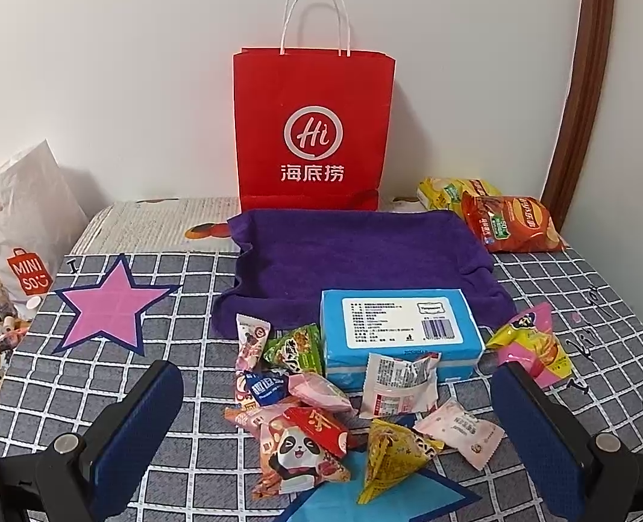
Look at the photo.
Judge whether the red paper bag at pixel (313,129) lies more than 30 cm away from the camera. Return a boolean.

True

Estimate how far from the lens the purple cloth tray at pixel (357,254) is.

53.9 cm

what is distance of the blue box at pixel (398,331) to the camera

34.5 cm

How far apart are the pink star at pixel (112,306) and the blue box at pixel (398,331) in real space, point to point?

35.3 cm

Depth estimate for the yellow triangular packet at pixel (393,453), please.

25.2 cm

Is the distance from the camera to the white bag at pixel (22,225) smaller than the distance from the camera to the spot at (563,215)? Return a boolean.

True

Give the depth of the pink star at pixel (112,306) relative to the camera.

42.4 cm

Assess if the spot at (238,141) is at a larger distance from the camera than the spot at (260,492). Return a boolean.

True

